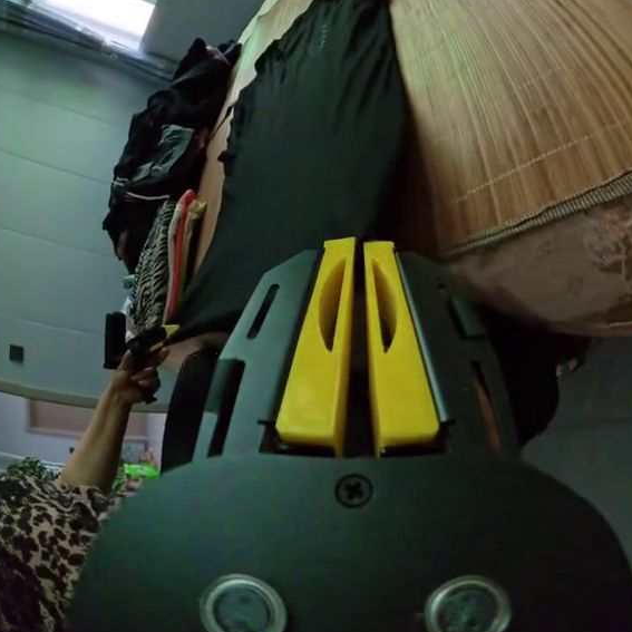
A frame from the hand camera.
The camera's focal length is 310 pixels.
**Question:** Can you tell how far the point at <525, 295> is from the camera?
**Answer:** Approximately 10.0 in.

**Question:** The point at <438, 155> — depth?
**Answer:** Approximately 11.3 in.

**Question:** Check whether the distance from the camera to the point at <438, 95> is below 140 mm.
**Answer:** Nope.

